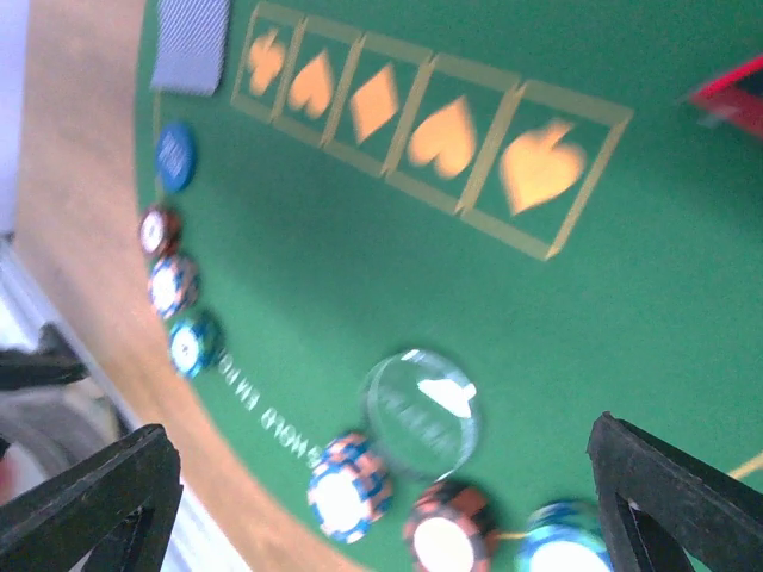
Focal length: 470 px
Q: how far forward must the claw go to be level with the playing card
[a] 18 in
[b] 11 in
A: b
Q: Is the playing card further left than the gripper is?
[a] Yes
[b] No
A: a
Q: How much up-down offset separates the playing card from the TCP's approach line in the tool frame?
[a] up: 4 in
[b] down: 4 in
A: a
